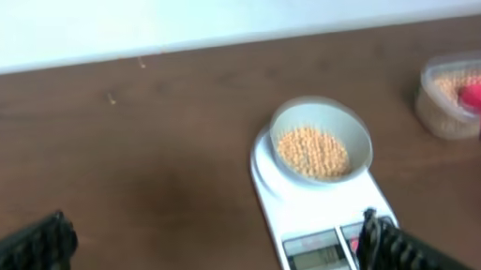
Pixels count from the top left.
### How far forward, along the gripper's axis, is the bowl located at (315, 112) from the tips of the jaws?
30.0 centimetres from the fingertips.

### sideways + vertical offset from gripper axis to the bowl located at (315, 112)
Shift 12.8 centimetres to the right and 8.8 centimetres down.

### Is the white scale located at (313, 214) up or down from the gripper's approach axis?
It's down.

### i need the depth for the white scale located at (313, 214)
I'd say 36.6 centimetres.

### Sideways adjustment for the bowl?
My estimate is 12.8 centimetres to the right.

